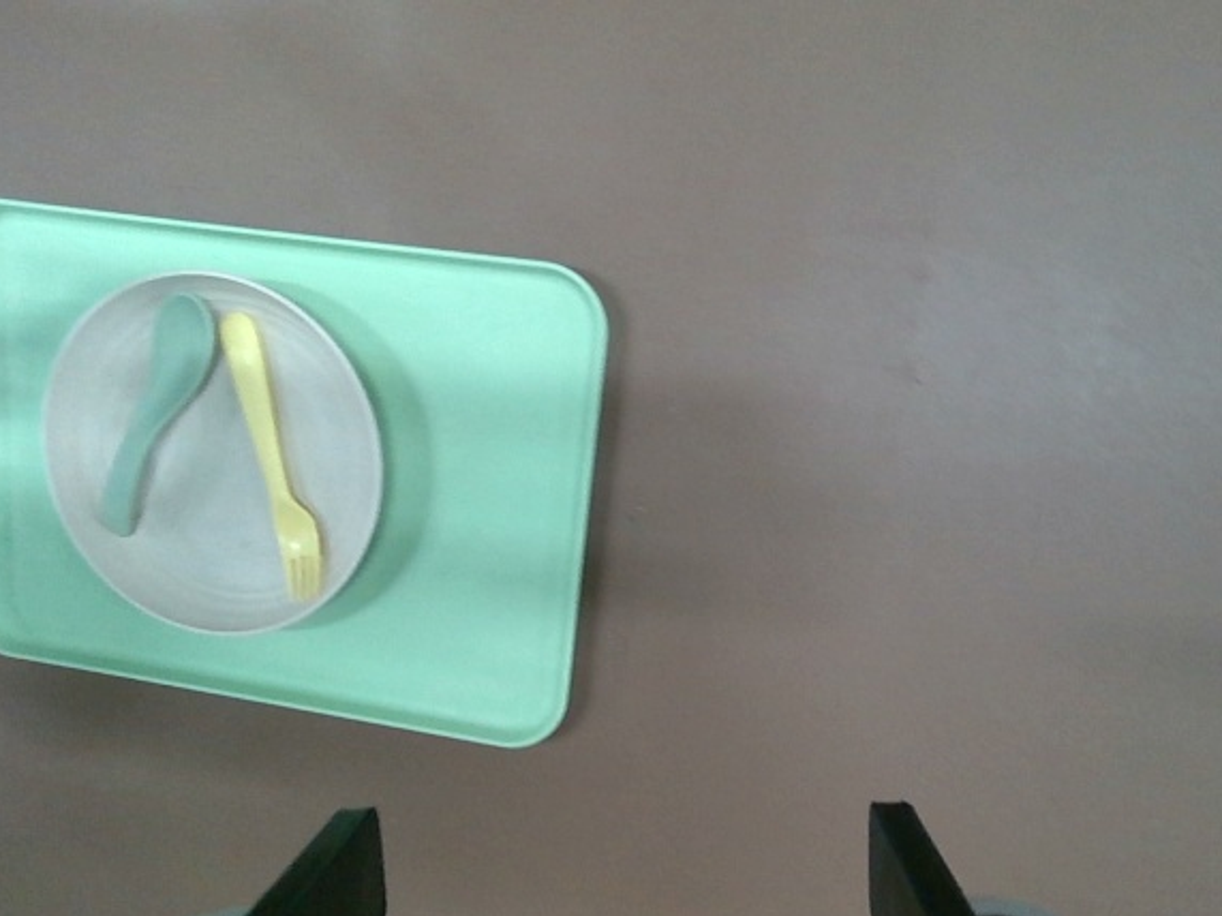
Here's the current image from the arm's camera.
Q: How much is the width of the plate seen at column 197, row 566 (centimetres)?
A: 18.9 cm.
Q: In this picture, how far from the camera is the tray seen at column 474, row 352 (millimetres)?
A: 442 mm.
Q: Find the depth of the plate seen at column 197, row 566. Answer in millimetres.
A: 483 mm.
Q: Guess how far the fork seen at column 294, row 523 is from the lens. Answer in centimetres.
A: 46.1 cm.
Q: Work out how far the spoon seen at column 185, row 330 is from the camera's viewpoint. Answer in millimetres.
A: 442 mm.
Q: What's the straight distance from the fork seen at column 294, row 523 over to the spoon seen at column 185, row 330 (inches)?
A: 4.6 in.
